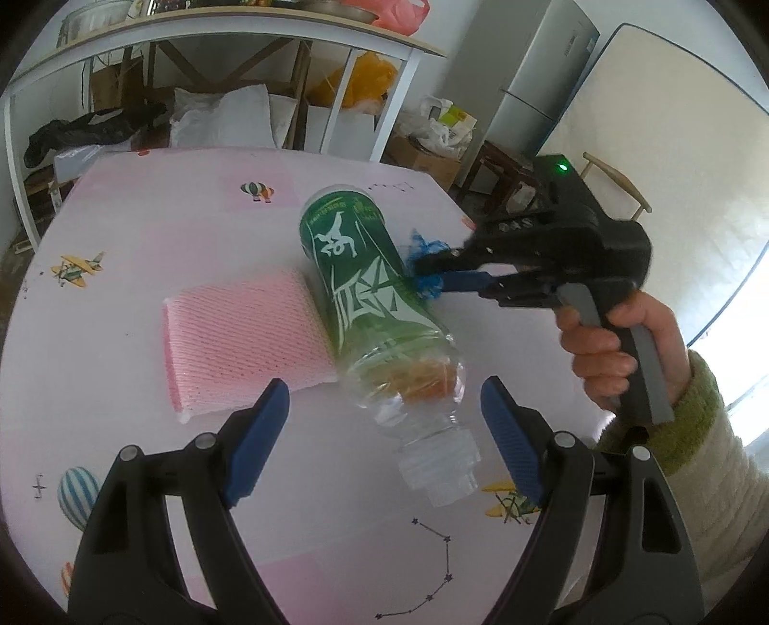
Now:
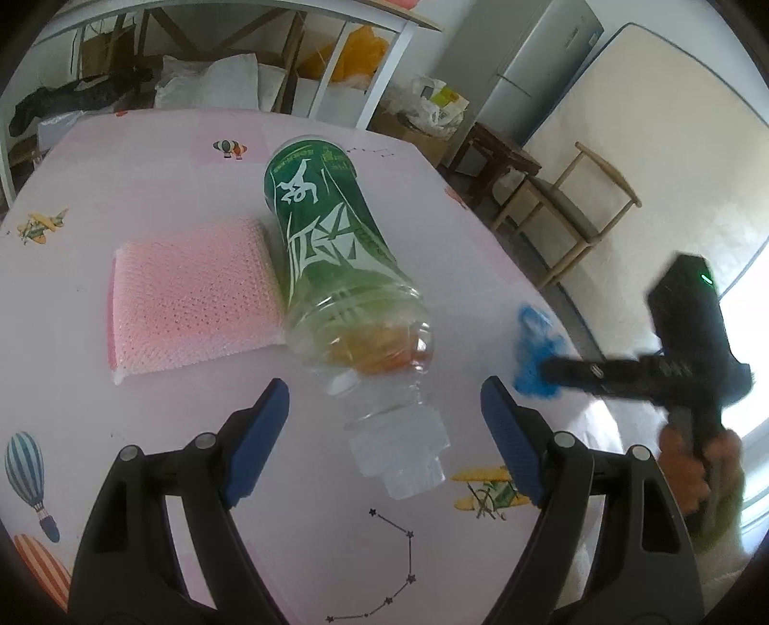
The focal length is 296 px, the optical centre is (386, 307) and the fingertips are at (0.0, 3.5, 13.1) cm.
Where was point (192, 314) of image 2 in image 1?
[253, 360]
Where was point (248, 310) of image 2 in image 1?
[303, 356]
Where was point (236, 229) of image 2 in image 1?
[281, 280]
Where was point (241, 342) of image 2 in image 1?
[298, 382]
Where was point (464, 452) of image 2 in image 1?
[492, 467]
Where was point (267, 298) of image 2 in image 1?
[318, 344]
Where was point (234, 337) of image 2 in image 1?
[292, 379]
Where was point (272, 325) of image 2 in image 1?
[325, 368]
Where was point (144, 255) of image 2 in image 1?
[196, 306]
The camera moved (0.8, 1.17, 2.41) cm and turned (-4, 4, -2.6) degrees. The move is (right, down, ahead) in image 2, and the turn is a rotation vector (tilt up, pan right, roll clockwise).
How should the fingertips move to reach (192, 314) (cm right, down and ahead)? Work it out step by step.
In image 1: (253, 360)
Lens distortion: too large to triangulate
Depth ≈ 11.3 cm
Right of the camera ≈ -8.8 cm
Down from the camera ≈ 0.3 cm
Offset = (right, down, depth) − fingertips = (-8.8, 0.3, 11.3) − (0.0, 3.5, 13.1) = (-8.8, -3.2, -1.8) cm
Is that point where the fingertips would close? no
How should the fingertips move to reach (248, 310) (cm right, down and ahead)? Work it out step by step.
In image 1: (303, 356)
Lens distortion: too large to triangulate
Depth ≈ 12.9 cm
Right of the camera ≈ -6.5 cm
Down from the camera ≈ 0.2 cm
Offset = (right, down, depth) − fingertips = (-6.5, 0.2, 12.9) − (0.0, 3.5, 13.1) = (-6.5, -3.3, -0.2) cm
Is that point where the fingertips would close? no
